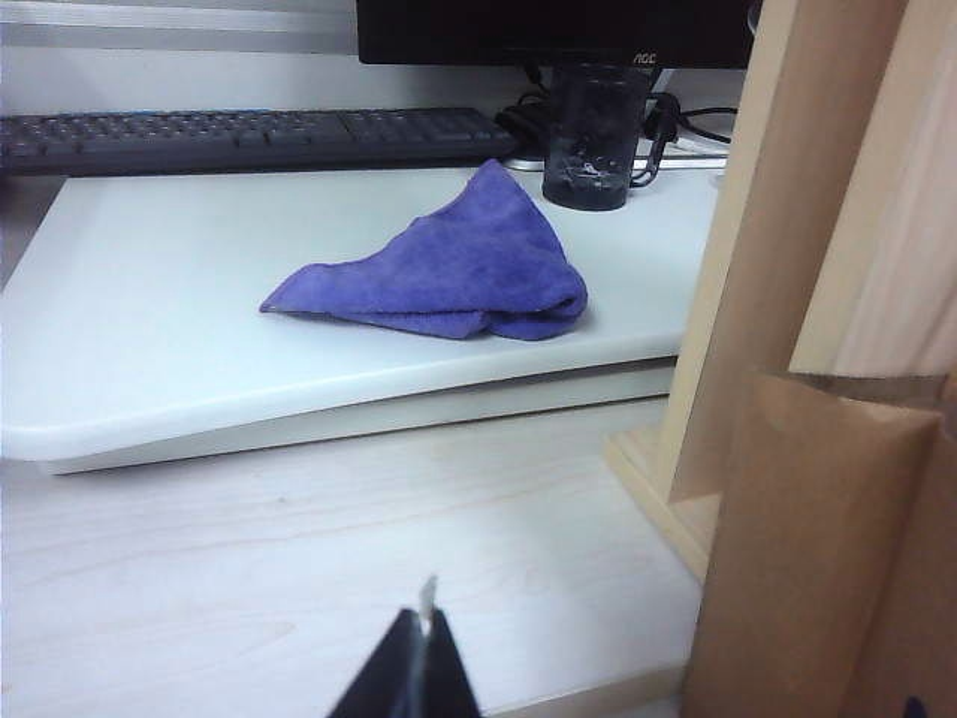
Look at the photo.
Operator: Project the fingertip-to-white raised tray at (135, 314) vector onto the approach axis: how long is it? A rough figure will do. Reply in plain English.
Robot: Something like 0.26 meters.
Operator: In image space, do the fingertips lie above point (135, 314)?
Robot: No.
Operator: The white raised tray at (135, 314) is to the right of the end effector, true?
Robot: no
